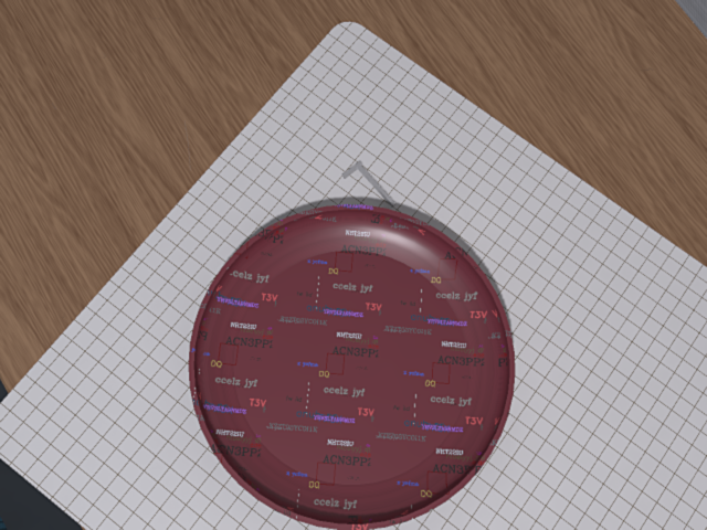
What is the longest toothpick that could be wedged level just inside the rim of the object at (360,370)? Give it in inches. 8.2
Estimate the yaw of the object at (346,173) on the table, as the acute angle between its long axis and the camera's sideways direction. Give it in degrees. 50
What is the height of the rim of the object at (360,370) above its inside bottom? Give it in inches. 0.7
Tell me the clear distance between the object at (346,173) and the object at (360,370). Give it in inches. 0.6
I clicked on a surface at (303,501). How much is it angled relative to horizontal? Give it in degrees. 30
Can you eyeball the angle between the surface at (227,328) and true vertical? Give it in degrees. 70
